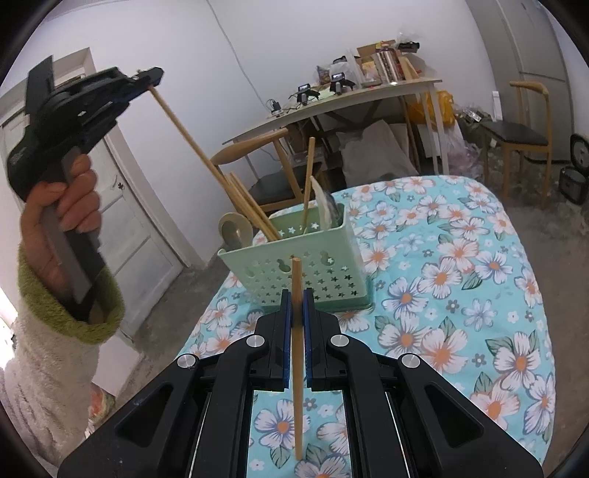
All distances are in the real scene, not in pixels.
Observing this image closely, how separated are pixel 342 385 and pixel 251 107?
8.587 feet

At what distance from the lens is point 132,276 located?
1296 mm

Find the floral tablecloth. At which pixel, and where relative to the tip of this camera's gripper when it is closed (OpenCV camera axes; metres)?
(459,294), offset (0.206, 0.032, 0.107)

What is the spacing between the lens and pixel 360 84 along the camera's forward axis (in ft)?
3.80

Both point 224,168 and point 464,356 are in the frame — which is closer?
point 464,356

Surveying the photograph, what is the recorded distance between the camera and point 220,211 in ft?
5.85

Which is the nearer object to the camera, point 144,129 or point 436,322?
point 436,322

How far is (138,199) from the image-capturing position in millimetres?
1350

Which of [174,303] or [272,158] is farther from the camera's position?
[272,158]

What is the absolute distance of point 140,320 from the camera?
1.30m

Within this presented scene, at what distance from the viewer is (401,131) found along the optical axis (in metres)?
1.32

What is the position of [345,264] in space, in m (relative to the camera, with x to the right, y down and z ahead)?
(0.052, 0.027, 0.262)

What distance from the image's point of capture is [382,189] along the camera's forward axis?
48.0cm

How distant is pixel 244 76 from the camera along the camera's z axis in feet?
6.54

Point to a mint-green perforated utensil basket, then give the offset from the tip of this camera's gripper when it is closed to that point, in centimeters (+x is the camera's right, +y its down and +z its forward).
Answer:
[318, 274], offset (2.1, 0.4, 15.5)

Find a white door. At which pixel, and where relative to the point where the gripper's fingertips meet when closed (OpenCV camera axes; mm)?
(122, 205), offset (-1301, -299, 1119)

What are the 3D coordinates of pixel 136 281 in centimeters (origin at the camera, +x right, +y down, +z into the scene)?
(-120.7, 29.1, 132.0)

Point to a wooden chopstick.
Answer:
(194, 143)

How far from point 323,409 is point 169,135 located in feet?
5.91

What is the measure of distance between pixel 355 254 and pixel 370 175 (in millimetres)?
1309

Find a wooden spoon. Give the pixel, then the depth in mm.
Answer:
(235, 229), 349 mm

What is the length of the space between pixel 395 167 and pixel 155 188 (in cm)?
165.7
